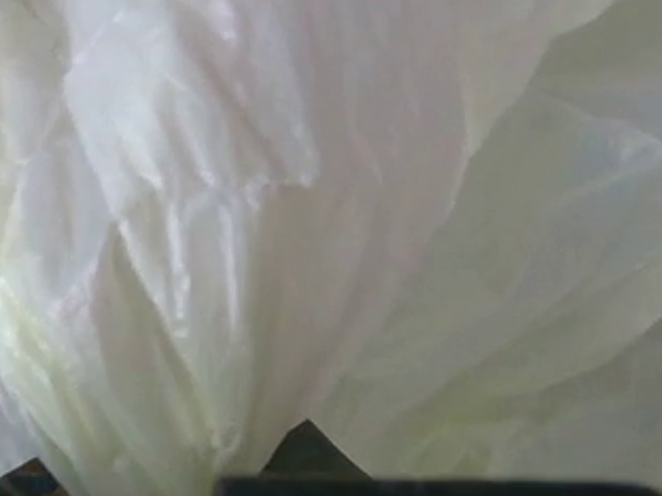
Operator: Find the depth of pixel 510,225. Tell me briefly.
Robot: 10.0 inches or so.
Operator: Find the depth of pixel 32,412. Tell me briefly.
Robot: 3.3 inches or so.
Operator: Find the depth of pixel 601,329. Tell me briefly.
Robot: 10.1 inches or so.
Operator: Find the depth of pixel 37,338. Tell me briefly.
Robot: 3.3 inches or so.
